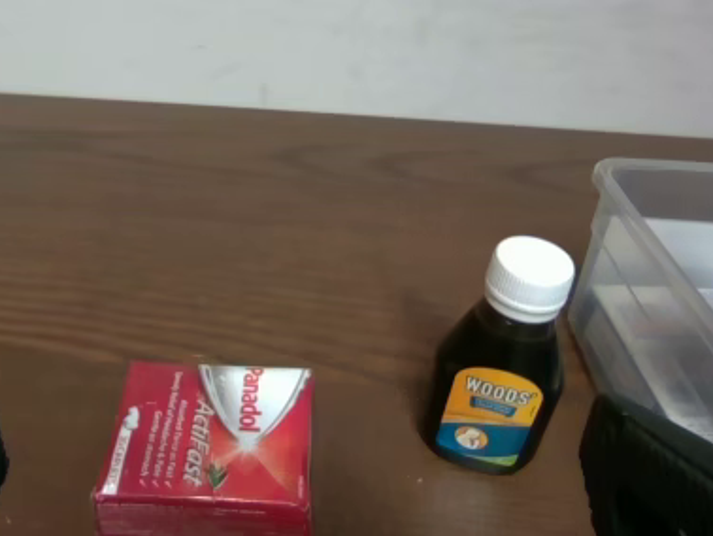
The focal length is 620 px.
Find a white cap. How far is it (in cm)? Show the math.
Location: (530, 270)
Edges: (515, 320), (541, 239)
Span in pixels = √((541 − 515)² + (320 − 239)²) = 85 px
Actual span ≈ 3.4 cm
Distance = focal length × actual span ÷ span in pixels = 620 × 3.4 ÷ 85 = 24.8 cm
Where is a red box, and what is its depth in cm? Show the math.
Location: (204, 484)
Edges: (111, 451), (309, 458)
Span in pixels = √((309 − 111)² + (458 − 451)²) = 198 px
Actual span ≈ 8.0 cm
Distance = focal length × actual span ÷ span in pixels = 620 × 8.0 ÷ 198 = 25.1 cm
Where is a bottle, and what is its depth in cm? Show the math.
Location: (497, 372)
Edges: (449, 334), (560, 371)
Span in pixels = √((560 − 449)² + (371 − 334)²) = 117 px
Actual span ≈ 4.6 cm
Distance = focal length × actual span ÷ span in pixels = 620 × 4.6 ÷ 117 = 24.4 cm
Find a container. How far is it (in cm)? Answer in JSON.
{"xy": [712, 336], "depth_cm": 25.2}
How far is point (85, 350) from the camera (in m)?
0.338
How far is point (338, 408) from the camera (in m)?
0.310
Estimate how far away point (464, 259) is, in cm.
42.0
